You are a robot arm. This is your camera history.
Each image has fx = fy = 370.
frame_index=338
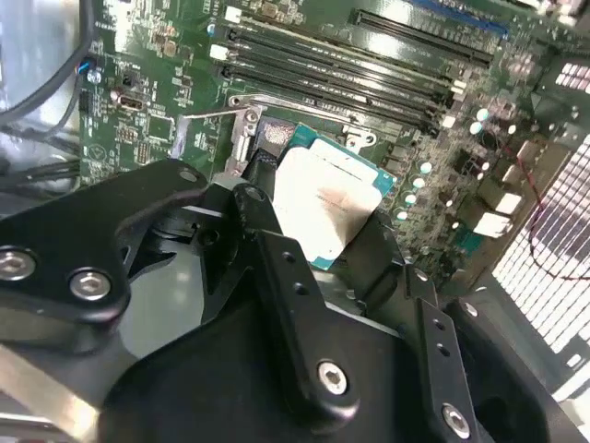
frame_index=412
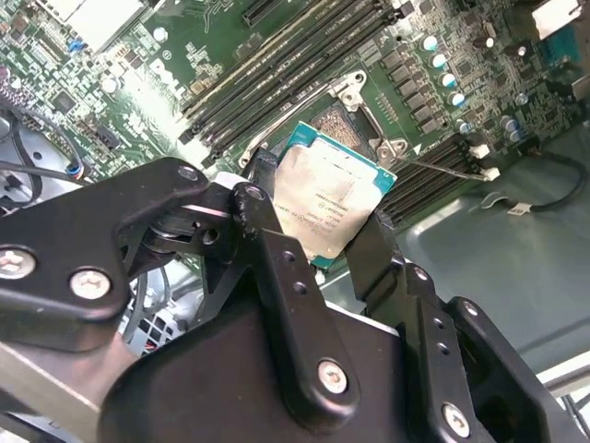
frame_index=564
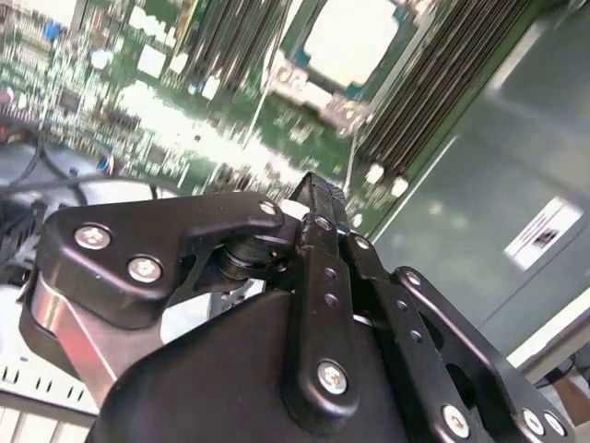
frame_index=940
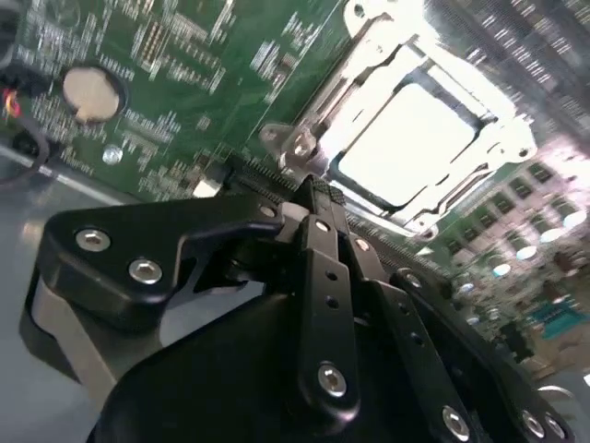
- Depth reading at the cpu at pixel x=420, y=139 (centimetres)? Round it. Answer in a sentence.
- The estimated depth of the cpu at pixel x=420, y=139 from the camera is 15 centimetres.
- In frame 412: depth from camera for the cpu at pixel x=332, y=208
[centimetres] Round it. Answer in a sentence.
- Relative to the camera, the cpu at pixel x=332, y=208 sits at a depth of 15 centimetres.
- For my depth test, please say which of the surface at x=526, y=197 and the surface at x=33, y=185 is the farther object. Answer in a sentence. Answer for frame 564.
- Of the two, the surface at x=526, y=197 and the surface at x=33, y=185, the farther is the surface at x=33, y=185.
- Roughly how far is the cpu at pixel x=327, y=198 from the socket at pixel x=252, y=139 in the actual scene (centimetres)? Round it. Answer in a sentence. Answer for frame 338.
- The real-world distance between the cpu at pixel x=327, y=198 and the socket at pixel x=252, y=139 is approximately 12 centimetres.
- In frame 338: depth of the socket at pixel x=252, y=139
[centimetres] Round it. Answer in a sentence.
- Relative to the camera, the socket at pixel x=252, y=139 sits at a depth of 25 centimetres.
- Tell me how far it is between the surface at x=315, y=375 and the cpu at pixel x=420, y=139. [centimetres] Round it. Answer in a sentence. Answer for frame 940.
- A string stretched from the surface at x=315, y=375 to the cpu at pixel x=420, y=139 would measure 11 centimetres.
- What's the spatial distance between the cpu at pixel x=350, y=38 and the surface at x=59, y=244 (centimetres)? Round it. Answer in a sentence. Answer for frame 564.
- distance from the cpu at pixel x=350, y=38 to the surface at x=59, y=244 is roughly 19 centimetres
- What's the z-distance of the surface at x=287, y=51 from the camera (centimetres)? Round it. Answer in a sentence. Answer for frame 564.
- The surface at x=287, y=51 is at a depth of 21 centimetres.
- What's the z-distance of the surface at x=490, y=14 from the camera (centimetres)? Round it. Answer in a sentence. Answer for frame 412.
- Along the camera's viewing axis, the surface at x=490, y=14 is 22 centimetres out.
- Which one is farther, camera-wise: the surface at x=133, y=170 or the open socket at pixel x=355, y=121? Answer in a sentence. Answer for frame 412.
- Depth comparison of the surface at x=133, y=170 and the open socket at pixel x=355, y=121: the farther is the open socket at pixel x=355, y=121.
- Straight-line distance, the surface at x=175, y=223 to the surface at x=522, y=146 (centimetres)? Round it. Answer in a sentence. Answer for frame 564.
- The surface at x=175, y=223 and the surface at x=522, y=146 are 18 centimetres apart.
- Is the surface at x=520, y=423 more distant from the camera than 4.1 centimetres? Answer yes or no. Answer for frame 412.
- yes
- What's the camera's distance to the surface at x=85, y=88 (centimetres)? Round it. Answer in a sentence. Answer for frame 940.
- From where the picture was taken, the surface at x=85, y=88 is about 14 centimetres away.
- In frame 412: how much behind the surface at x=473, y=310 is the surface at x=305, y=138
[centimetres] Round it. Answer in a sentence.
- Taking the surface at x=473, y=310 as the reference, the surface at x=305, y=138 is farther away by 2 centimetres.
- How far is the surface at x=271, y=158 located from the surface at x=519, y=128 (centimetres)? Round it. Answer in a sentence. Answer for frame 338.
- The surface at x=271, y=158 and the surface at x=519, y=128 are 20 centimetres apart.
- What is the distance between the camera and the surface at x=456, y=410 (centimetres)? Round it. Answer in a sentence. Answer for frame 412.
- The range from the camera to the surface at x=456, y=410 is 7 centimetres.
